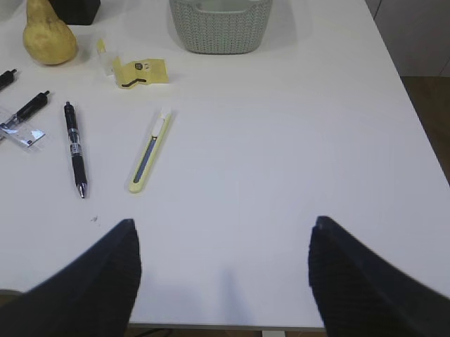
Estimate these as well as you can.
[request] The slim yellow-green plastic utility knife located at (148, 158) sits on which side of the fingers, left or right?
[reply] left
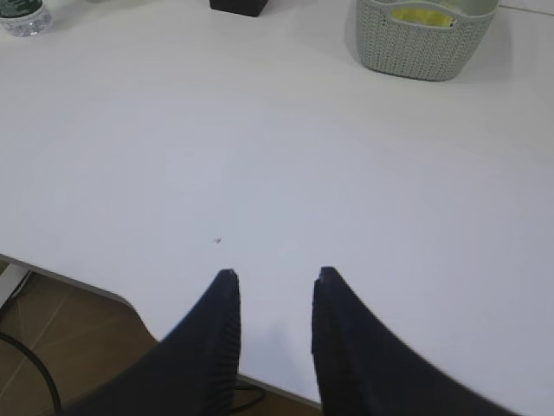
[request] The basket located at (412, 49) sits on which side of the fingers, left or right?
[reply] right
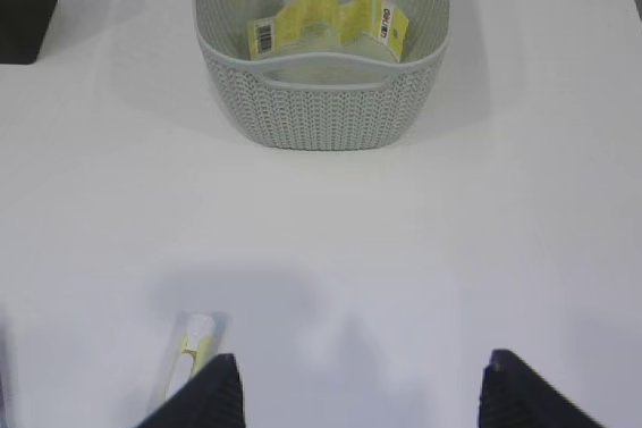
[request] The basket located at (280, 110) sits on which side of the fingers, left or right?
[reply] left
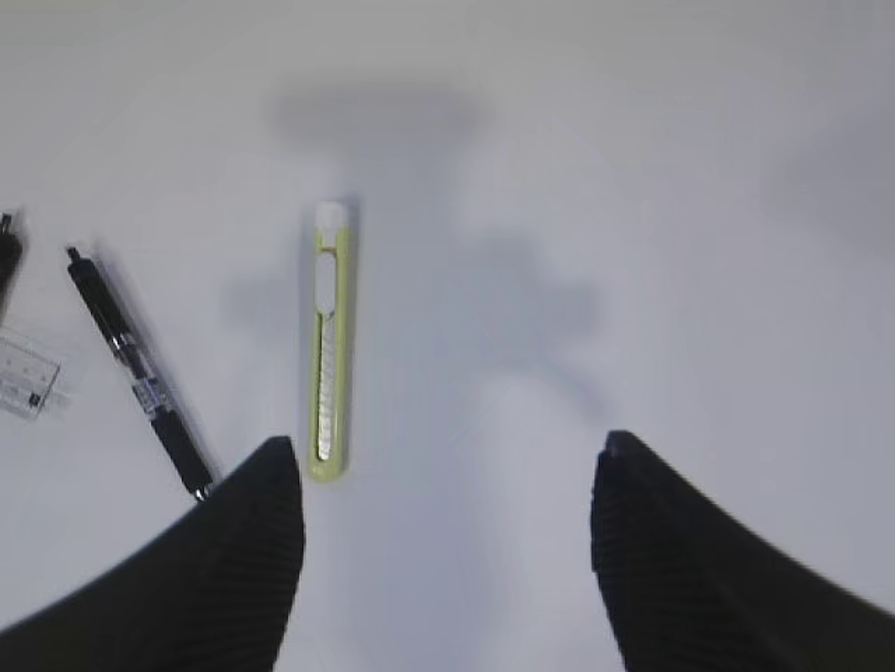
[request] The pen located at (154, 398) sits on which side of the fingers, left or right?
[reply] left
